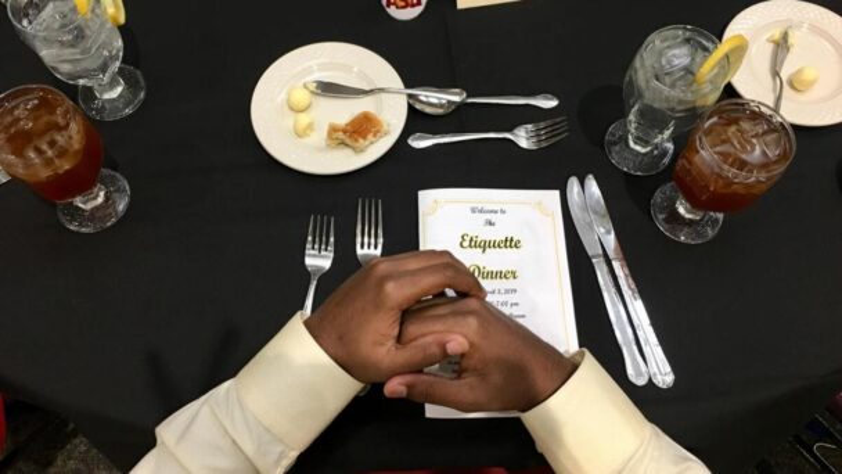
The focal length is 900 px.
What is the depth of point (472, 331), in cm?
73.9
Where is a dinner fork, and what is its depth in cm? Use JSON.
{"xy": [517, 135], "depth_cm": 91.3}
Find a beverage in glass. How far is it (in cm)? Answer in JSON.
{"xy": [664, 97], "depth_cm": 84.4}
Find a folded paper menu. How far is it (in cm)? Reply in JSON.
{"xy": [504, 261], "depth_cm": 84.7}
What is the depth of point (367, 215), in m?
0.871
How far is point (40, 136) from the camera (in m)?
0.820
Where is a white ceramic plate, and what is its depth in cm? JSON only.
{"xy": [326, 107], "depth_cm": 93.1}
